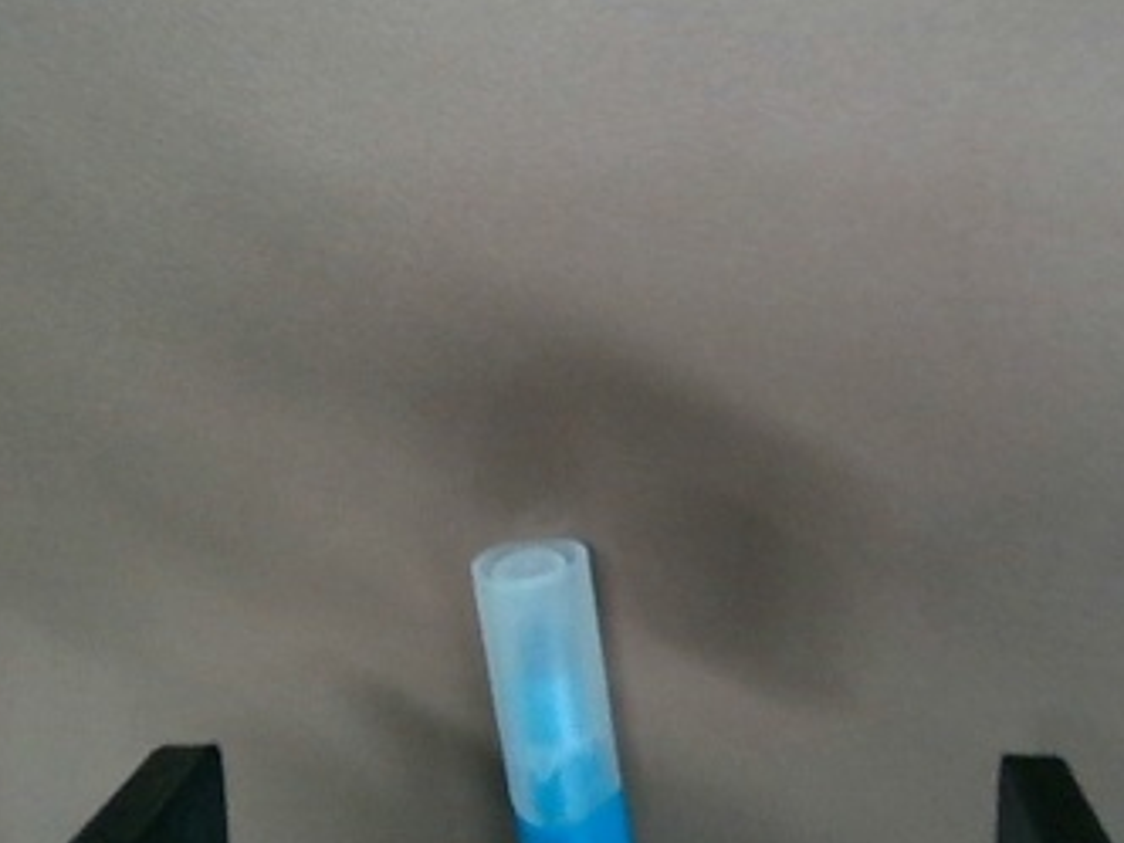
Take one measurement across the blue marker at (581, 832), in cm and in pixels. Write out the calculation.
Actual span ≈ 1.5 cm
Edges: (518, 842), (629, 825)
Span in pixels = sqrt((629 - 518)^2 + (842 - 825)^2) = 112 px
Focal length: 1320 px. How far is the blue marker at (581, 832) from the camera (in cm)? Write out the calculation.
Distance = focal length * actual span / span in pixels = 1320 * 1.5 / 112 = 17.7 cm
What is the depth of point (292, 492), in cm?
18.0
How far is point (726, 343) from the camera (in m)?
0.17
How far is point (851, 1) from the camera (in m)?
0.16
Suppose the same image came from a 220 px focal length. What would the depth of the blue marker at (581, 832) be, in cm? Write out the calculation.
Distance = focal length * actual span / span in pixels = 220 * 1.5 / 112 = 2.9 cm
